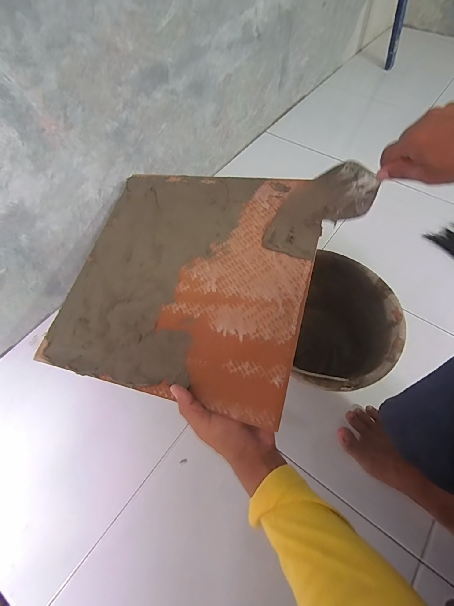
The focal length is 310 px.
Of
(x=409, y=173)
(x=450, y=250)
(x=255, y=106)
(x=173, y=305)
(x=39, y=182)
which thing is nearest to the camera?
(x=409, y=173)

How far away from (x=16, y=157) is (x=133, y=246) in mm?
218

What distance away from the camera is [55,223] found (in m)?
0.590

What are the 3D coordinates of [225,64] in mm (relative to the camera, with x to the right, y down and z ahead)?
(-3, -573, 742)

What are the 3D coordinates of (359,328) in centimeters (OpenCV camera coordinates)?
(24.3, 4.6, 56.6)

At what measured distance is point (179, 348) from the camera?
43.8cm

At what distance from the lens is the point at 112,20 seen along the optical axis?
49.3 cm

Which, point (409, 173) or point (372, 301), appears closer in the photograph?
point (409, 173)

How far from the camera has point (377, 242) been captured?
807 mm

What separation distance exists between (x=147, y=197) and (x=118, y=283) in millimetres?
189

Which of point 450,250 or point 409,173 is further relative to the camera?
point 450,250

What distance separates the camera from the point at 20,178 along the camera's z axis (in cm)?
50.0

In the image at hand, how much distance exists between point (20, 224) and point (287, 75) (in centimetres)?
92.5

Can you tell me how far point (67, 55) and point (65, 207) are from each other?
0.238 m

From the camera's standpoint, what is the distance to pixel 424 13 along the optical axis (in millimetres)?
1374

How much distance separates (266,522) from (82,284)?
1.441 ft

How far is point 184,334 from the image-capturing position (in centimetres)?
44.5

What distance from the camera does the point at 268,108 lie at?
993 mm

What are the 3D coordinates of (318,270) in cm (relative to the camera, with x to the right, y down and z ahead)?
(17.7, -6.3, 59.7)

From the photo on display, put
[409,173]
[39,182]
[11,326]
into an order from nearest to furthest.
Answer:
1. [409,173]
2. [39,182]
3. [11,326]

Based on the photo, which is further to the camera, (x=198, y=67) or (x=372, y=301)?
(x=198, y=67)

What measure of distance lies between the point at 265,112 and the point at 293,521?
3.538 ft

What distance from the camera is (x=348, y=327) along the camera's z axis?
1.909 ft
